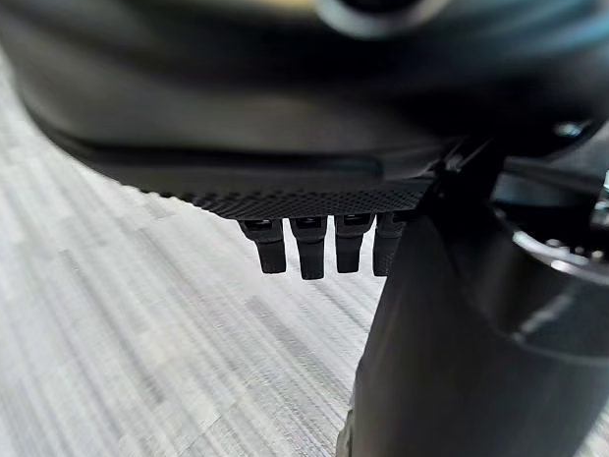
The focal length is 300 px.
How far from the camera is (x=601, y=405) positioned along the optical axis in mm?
61

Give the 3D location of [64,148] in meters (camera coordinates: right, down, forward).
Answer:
(-0.051, -0.017, 0.067)

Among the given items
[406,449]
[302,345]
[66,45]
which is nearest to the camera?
[66,45]

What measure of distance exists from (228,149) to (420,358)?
0.232 feet

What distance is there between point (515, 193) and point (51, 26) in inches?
3.41

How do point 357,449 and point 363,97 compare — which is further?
point 357,449

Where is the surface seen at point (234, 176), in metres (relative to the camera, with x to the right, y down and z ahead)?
(-0.016, -0.012, 0.068)

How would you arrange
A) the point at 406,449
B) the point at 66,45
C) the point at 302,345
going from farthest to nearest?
the point at 302,345 → the point at 406,449 → the point at 66,45

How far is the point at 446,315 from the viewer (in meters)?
0.070

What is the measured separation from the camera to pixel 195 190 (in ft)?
0.245

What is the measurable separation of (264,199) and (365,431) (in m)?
0.087

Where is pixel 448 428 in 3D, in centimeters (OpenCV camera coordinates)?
(3.7, 5.2, 7.3)

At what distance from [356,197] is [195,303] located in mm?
723

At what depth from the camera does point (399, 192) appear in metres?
0.078

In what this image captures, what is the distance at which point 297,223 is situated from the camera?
139 millimetres

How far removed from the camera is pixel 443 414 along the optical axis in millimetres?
74

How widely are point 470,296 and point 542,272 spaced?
0.57 inches

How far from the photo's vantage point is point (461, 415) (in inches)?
2.77

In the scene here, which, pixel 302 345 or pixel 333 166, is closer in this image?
pixel 333 166

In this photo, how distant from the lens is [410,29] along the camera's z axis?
4.7 cm

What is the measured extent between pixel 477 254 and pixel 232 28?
0.205ft

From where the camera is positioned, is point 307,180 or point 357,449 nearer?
point 307,180

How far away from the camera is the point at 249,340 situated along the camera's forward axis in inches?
25.96
